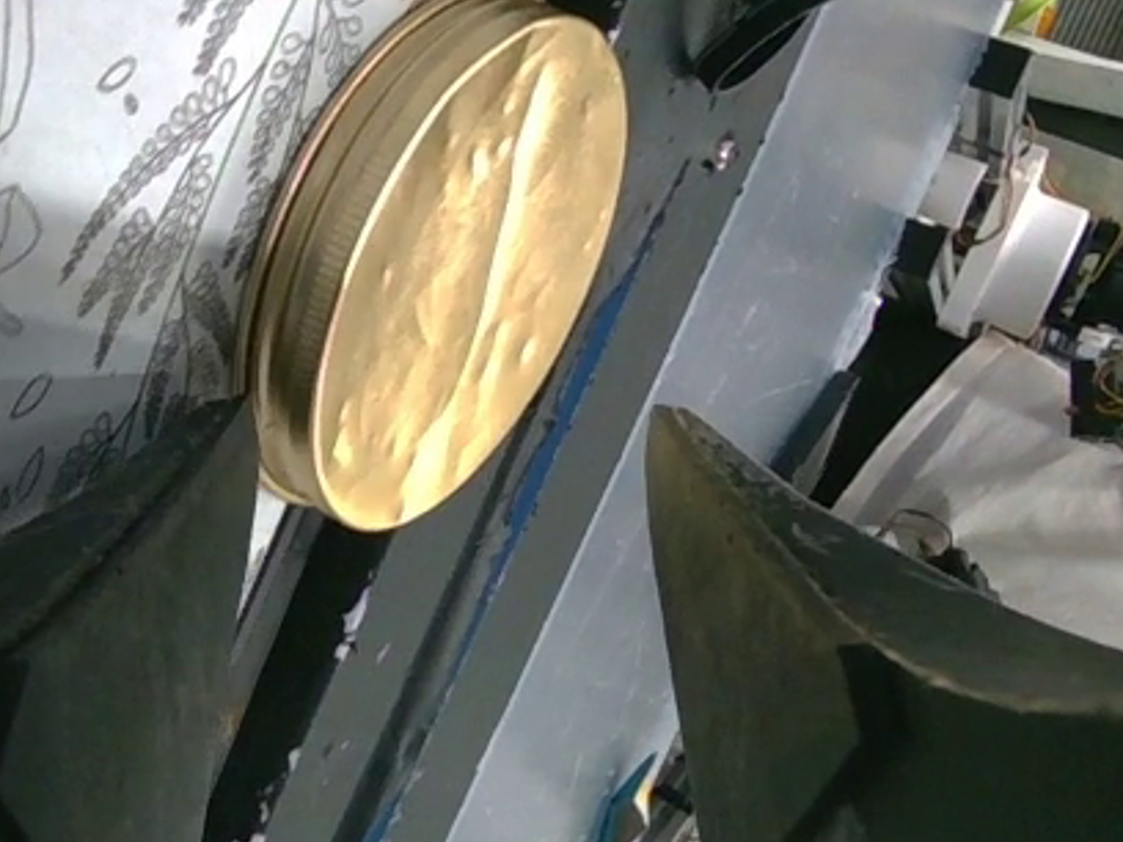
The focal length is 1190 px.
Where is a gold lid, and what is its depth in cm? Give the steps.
Pixel: (441, 216)
Edge pixels: (306, 502), (552, 10)
Apparent size = √((552 − 306)² + (502 − 10)²) = 550 px
Physical size ≈ 7.5 cm
Depth = focal length × physical size ÷ apparent size = 1190 × 7.5 ÷ 550 = 16.2 cm
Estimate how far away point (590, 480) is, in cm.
30.8
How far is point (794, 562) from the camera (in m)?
0.092
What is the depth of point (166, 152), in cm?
12.5
